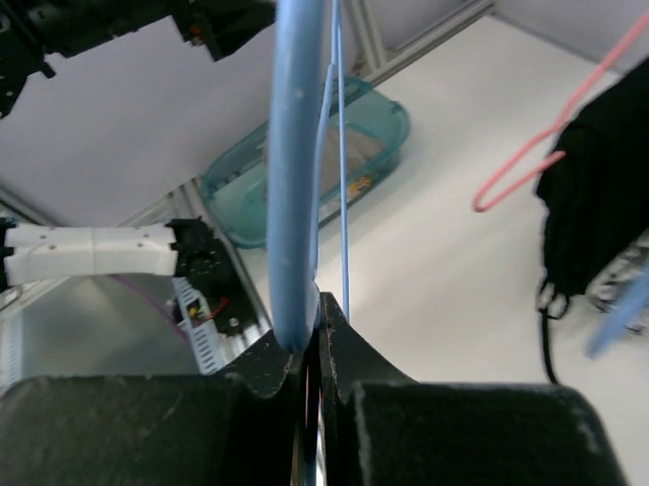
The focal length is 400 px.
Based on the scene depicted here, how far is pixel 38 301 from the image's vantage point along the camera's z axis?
843 mm

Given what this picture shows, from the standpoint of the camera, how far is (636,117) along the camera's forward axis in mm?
282

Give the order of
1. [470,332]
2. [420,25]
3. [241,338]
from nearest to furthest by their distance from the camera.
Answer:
[470,332]
[241,338]
[420,25]

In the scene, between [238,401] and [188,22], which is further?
[188,22]

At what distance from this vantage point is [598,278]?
369 millimetres

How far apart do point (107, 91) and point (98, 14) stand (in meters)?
0.39

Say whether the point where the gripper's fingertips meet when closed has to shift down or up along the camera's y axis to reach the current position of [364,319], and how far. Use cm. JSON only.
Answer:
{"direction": "down", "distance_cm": 8.6}

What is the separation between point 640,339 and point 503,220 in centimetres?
22.2

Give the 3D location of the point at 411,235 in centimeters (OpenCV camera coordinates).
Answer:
(13.6, -1.7, 62.5)

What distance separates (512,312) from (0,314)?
100.5 centimetres

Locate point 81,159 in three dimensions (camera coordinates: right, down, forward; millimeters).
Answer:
(-454, -163, 736)

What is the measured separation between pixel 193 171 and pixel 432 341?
24.12 inches

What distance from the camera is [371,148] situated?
2.292 ft

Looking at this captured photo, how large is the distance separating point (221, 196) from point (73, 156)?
0.28 m

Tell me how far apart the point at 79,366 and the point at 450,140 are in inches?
30.66

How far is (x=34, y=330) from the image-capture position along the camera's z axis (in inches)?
31.43

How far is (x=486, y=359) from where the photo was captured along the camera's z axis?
49.5 centimetres

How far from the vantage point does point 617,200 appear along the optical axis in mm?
303

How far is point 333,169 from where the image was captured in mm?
664

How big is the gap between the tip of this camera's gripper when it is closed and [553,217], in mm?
312

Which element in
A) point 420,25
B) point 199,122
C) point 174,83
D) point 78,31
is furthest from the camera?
point 420,25

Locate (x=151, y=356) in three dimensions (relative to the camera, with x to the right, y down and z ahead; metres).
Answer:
(-0.293, 0.188, 0.670)

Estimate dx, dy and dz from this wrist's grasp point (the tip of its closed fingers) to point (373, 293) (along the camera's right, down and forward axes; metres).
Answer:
(0.077, 0.049, 0.445)

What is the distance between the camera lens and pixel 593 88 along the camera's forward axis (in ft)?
2.16

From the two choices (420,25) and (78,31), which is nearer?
(78,31)

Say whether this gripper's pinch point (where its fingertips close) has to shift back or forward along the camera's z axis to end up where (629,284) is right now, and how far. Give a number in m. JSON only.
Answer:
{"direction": "forward", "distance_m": 0.196}

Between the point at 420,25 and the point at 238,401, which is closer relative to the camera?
the point at 238,401
